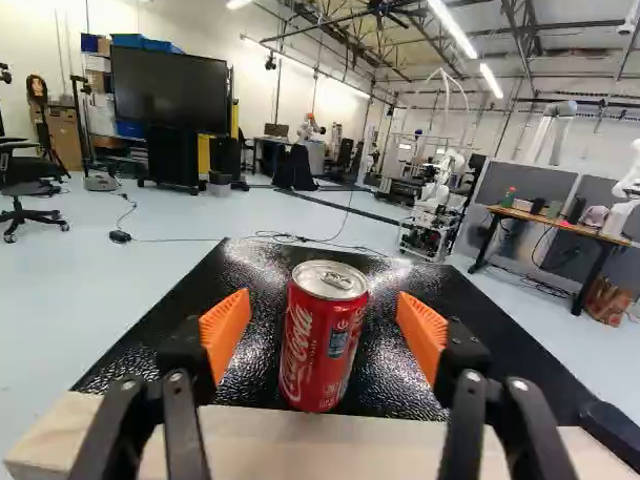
How far would I have to move to get from the spot at pixel (157, 230) to the spot at pixel (575, 83) in a straight line? Use m.
Answer:
8.49 m.
which one closer to camera, the spot at pixel (157, 230) or the pale wooden strip at (327, 440)?
Answer:
The pale wooden strip at (327, 440).
From where this photo was taken, how far away is the red drink can at (326, 339)? Use m.
Answer:
0.16 m.
By what amount is the spot at pixel (272, 140) deeper than the spot at pixel (45, 275)? Use m.
Answer:
4.70 m.
Give me the depth of the spot at pixel (585, 276). Use m.
Answer:
2.36 m.
